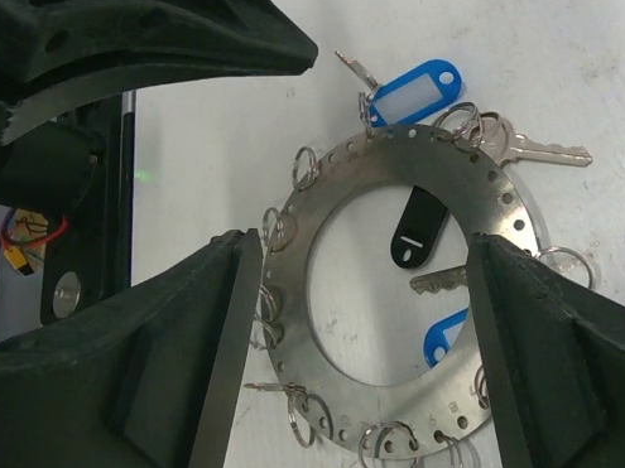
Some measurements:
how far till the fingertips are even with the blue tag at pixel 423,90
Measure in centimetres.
10.9 centimetres.

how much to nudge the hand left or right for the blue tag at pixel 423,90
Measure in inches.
Probably 1.0 inches to the right.

